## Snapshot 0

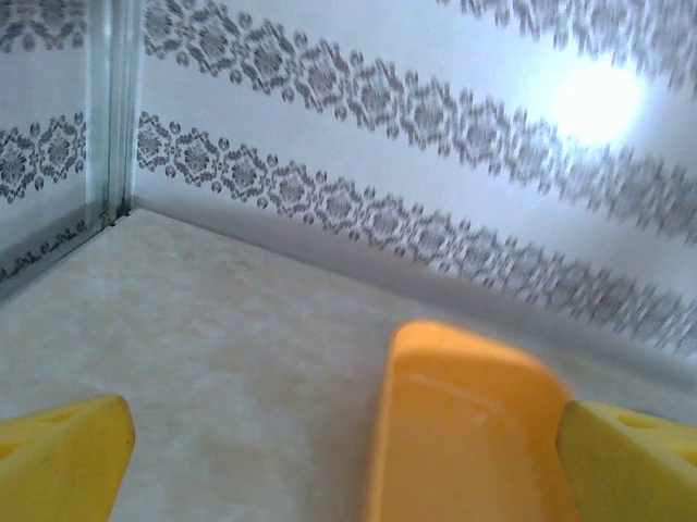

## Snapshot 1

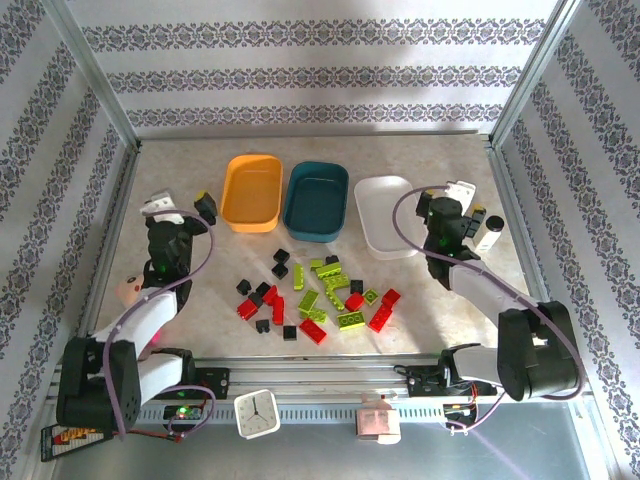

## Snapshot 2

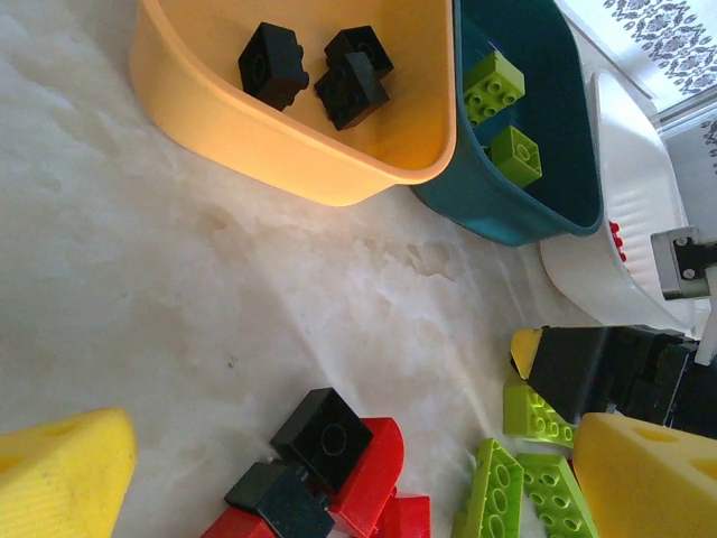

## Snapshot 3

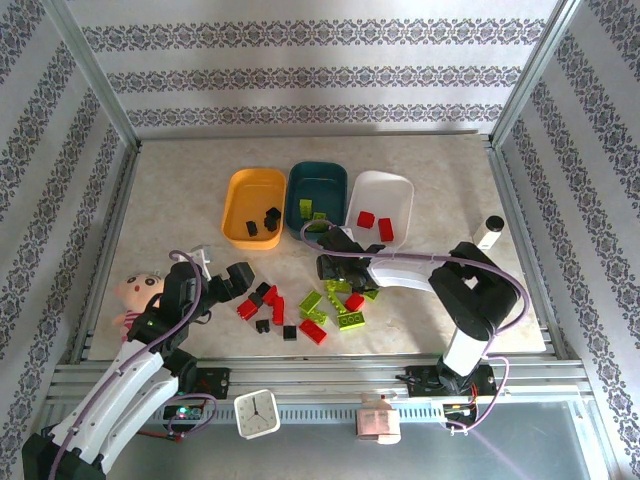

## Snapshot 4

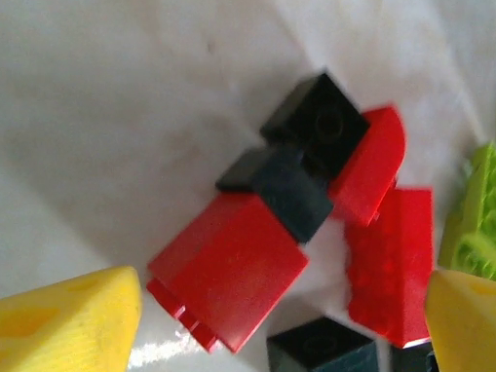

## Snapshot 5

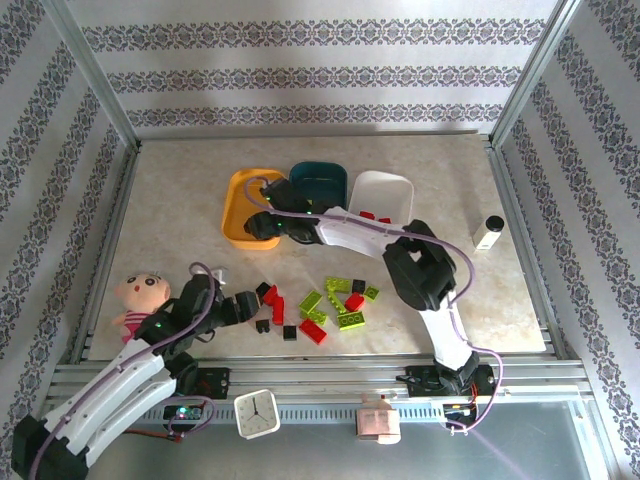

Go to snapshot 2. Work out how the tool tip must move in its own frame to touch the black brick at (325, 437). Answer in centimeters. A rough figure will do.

About 1 cm left, 8 cm down and 7 cm forward.

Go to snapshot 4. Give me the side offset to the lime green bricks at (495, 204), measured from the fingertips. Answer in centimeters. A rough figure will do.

Roughly 12 cm right.

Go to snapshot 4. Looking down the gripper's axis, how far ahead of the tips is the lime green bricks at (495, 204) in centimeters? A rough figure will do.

11 cm more.

